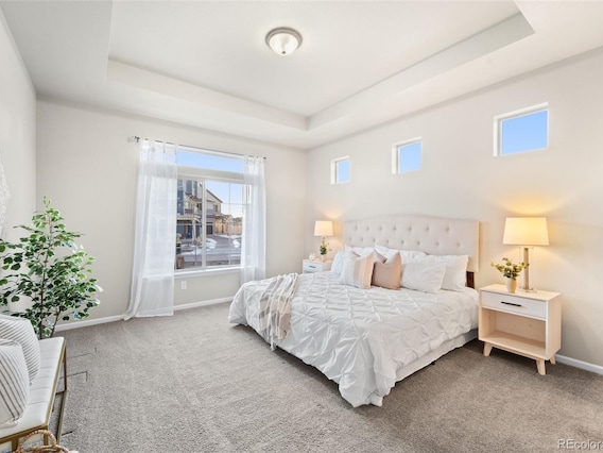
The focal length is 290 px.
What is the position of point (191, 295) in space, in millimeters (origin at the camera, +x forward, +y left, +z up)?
(4285, 1685, -1044)

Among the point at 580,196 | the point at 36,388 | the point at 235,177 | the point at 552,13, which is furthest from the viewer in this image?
the point at 235,177

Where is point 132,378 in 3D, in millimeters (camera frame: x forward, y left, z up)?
(2283, 1396, -1243)

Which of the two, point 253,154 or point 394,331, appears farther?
point 253,154

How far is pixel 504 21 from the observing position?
8.14 ft

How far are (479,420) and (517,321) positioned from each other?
4.90ft

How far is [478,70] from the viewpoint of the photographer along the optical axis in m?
2.88

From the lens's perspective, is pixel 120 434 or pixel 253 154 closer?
pixel 120 434

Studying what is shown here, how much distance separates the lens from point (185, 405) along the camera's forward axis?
6.46 feet

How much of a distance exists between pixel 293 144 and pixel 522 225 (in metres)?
3.62

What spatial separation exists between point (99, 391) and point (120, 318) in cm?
175

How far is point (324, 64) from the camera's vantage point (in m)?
3.05

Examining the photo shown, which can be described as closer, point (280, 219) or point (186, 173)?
point (186, 173)

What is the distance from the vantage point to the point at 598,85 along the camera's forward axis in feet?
8.55

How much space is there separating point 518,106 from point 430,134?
903 millimetres

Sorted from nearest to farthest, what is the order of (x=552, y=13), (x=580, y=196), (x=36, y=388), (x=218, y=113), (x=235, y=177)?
(x=36, y=388)
(x=552, y=13)
(x=580, y=196)
(x=218, y=113)
(x=235, y=177)

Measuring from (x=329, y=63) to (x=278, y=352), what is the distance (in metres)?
3.01

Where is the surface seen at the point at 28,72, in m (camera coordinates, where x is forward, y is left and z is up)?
(2.64, 2.66, 1.49)

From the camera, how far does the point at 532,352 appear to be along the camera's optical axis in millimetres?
2562

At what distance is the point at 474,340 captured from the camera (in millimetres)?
3161

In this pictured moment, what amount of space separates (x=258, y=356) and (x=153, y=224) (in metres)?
2.34

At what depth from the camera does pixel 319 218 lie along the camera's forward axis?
5.40m

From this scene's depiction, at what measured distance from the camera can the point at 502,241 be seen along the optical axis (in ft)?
10.1
